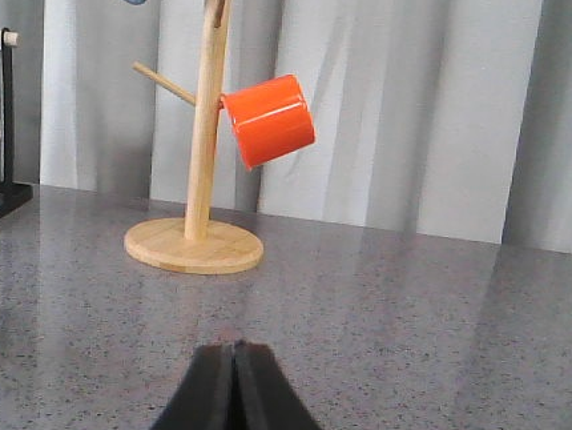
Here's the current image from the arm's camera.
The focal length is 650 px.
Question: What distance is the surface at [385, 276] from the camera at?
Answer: The camera depth at the surface at [385, 276] is 61.2 cm.

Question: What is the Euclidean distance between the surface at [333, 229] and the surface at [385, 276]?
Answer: The distance separating the surface at [333, 229] and the surface at [385, 276] is roughly 13.7 cm.

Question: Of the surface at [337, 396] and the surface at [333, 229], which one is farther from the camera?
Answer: Of the pair the surface at [333, 229] and the surface at [337, 396], the one farther out is the surface at [333, 229].

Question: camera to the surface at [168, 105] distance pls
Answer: The photo places the surface at [168, 105] at a depth of 75.8 cm.

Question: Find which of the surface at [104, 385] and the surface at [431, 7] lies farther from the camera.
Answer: When the surface at [104, 385] and the surface at [431, 7] are compared by camera distance, the farther is the surface at [431, 7].

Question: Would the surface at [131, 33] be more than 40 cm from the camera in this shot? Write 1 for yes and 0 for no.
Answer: 1

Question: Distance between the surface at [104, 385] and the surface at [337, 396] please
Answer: The surface at [104, 385] and the surface at [337, 396] are 13.9 cm apart.

